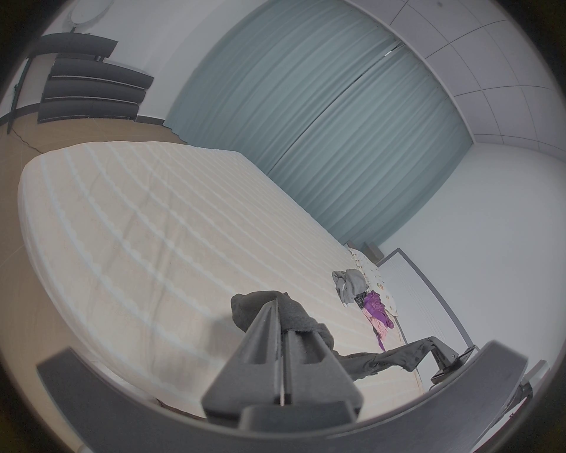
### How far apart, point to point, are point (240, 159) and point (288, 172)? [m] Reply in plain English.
Close to 0.63 m.

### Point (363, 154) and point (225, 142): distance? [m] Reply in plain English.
approx 1.56 m

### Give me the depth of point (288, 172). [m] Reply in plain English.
About 1.63 m from the camera.

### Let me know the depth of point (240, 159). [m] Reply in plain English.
Close to 1.16 m.

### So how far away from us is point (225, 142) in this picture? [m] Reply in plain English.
1.57 m.

